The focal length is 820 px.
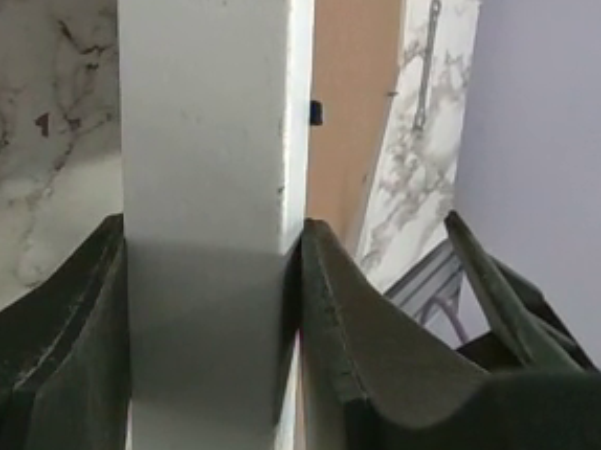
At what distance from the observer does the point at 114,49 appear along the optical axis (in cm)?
31.6

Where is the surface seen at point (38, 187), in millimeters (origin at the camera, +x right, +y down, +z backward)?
(-97, -14, -299)

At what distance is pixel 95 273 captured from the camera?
4.48 inches

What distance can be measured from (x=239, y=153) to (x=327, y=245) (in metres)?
0.022

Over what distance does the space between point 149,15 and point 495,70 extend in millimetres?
752

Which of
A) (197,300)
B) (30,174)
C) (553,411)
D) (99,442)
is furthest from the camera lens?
(30,174)

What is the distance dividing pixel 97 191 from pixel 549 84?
0.587 metres

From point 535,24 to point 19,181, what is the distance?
0.625m

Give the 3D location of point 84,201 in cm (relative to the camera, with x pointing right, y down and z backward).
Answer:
(-8.6, -0.9, -32.4)

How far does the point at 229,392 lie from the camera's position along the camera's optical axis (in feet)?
0.439

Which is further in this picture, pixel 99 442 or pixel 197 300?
pixel 197 300

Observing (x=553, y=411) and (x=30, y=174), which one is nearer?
(x=553, y=411)

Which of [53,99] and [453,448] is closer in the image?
[453,448]

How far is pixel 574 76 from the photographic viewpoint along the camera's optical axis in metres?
0.792

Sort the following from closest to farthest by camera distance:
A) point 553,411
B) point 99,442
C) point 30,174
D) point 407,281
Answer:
point 553,411 < point 99,442 < point 30,174 < point 407,281

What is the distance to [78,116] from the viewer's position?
0.308 metres

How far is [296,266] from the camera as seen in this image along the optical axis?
0.132m

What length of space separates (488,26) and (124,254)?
29.26 inches

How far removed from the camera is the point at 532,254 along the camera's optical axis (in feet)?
2.849

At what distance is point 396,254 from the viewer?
72.3 centimetres

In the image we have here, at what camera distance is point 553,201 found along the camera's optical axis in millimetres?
841

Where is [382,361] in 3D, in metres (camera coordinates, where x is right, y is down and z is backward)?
(0.008, 0.014, -0.086)

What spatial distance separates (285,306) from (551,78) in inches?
28.79
